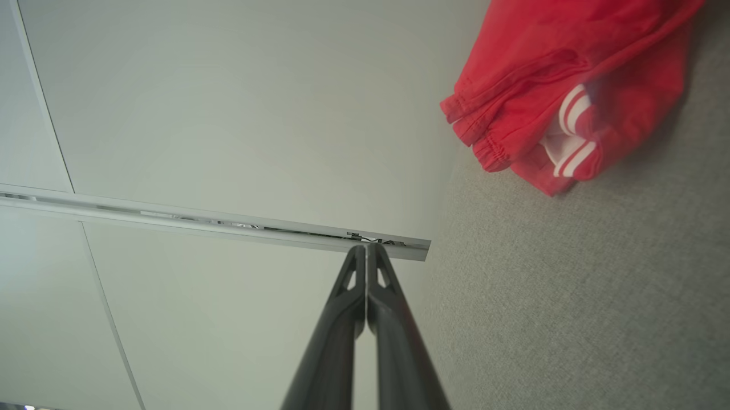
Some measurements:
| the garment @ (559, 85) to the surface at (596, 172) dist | 0.068 m. |
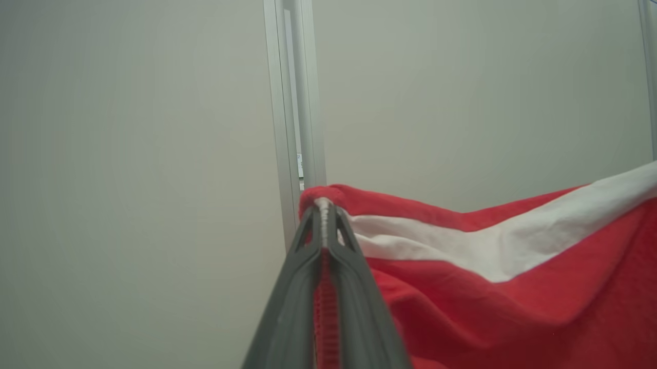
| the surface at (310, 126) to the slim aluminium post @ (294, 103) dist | 0.041 m. |
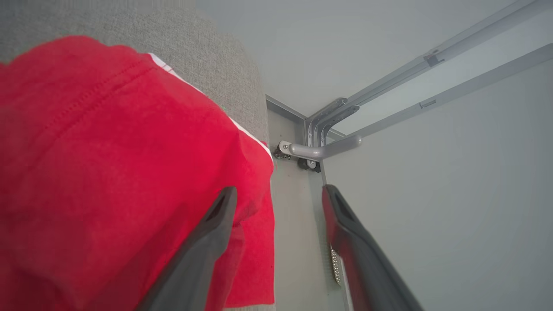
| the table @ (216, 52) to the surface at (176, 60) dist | 0.057 m. |
